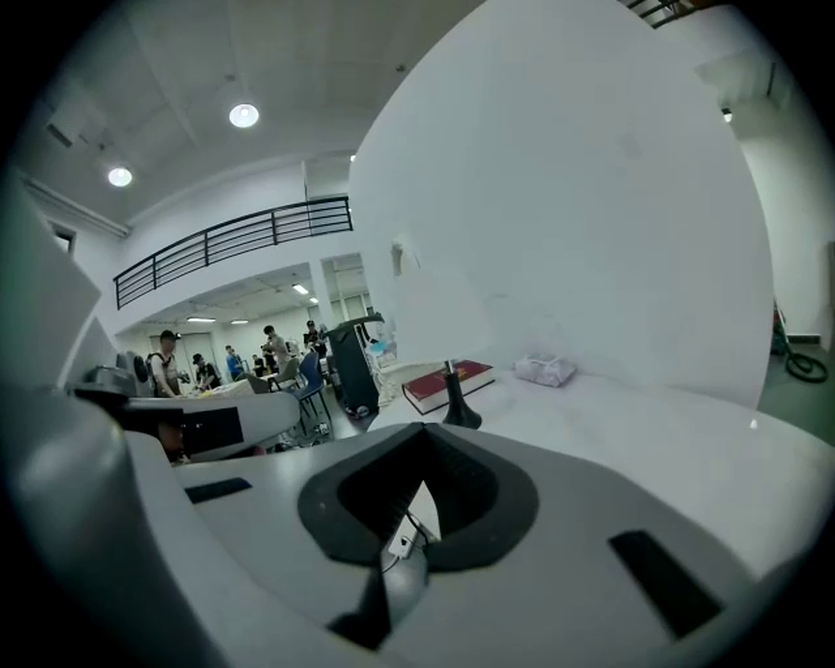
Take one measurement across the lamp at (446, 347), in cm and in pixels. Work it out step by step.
Actual span: about 17.2 cm
Edges: (398, 347), (485, 347)
Apparent span = 485 - 398 = 87 px
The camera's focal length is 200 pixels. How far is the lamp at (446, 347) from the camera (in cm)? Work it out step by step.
Distance from the camera = focal length * actual span / apparent span = 200 * 17.2 / 87 = 39.5 cm
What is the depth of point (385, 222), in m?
1.734
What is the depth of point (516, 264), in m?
0.638
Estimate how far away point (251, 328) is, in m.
5.361
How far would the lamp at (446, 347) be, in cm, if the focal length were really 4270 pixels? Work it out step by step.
Distance from the camera = focal length * actual span / apparent span = 4270 * 17.2 / 87 = 844.2 cm
